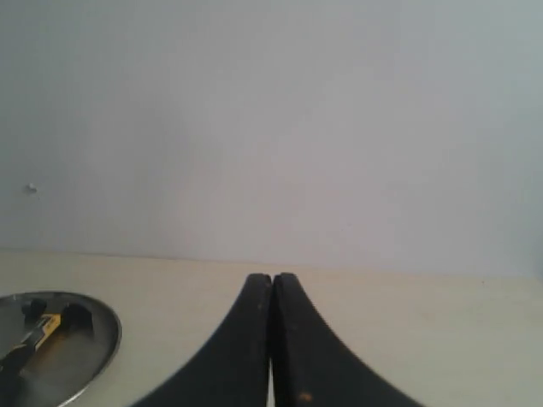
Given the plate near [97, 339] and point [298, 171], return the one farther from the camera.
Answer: Point [298, 171] lies farther out.
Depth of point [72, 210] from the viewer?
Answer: About 29.4 inches.
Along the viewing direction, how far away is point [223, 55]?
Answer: Its depth is about 24.9 inches.
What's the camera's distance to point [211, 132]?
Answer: Approximately 26.6 inches.
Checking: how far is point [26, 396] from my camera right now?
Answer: Estimated at 18.0 inches.
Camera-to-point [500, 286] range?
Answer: 28.6 inches from the camera.
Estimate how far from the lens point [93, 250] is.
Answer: Approximately 30.4 inches.
